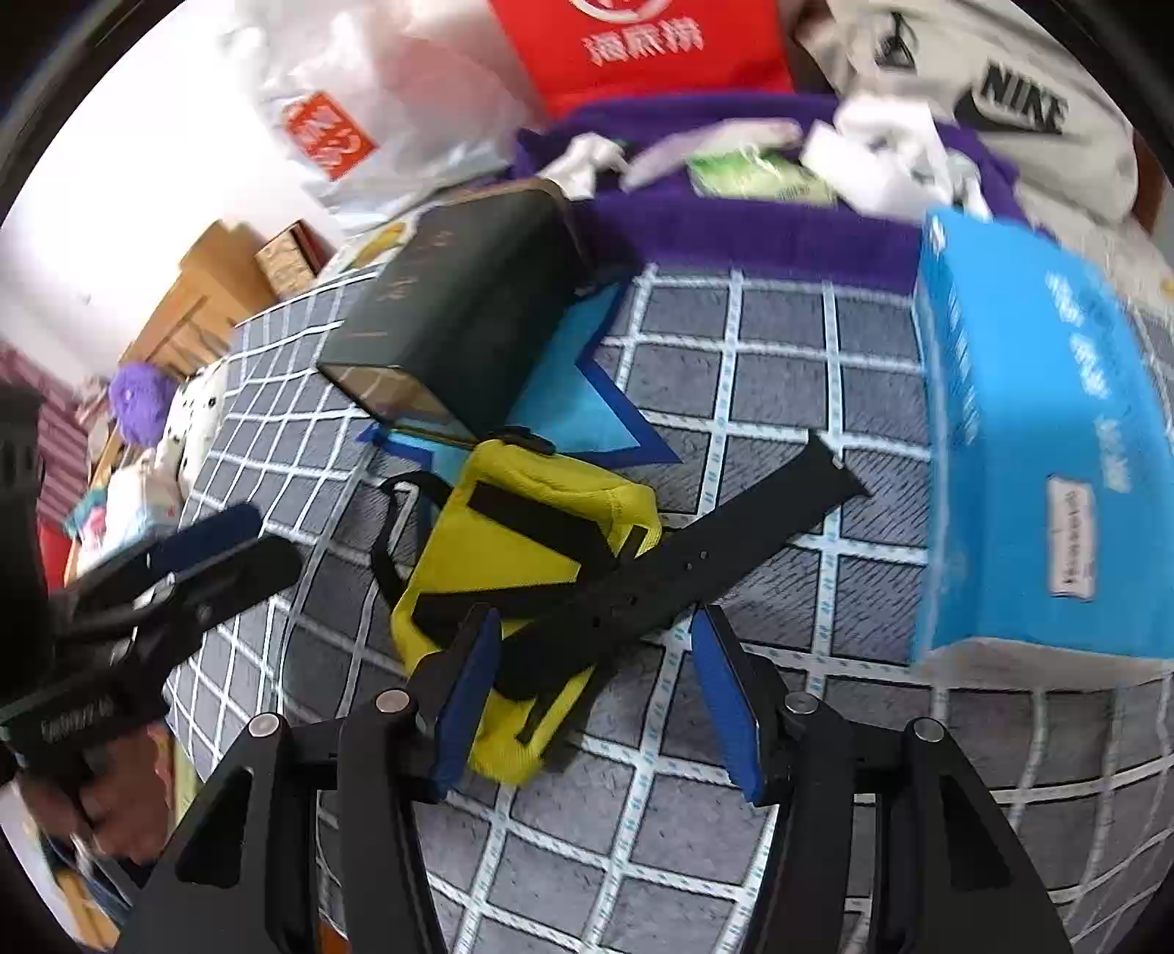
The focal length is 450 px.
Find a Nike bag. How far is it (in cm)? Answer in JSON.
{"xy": [527, 521], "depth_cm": 14.7}
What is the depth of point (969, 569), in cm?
7.3
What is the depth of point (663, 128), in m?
0.275
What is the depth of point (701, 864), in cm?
10.0
